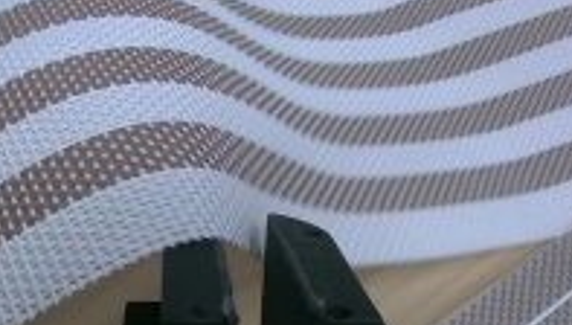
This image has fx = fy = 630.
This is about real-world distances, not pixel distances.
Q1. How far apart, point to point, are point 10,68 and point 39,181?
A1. 1.7 inches

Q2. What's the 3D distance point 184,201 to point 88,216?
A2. 0.7 inches

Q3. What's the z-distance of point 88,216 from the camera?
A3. 4.5 inches

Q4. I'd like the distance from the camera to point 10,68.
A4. 5.8 inches

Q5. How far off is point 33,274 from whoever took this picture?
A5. 4.5 inches

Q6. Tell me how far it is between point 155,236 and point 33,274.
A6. 1.0 inches

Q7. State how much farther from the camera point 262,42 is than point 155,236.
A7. 3.7 inches

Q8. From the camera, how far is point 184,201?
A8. 4.6 inches

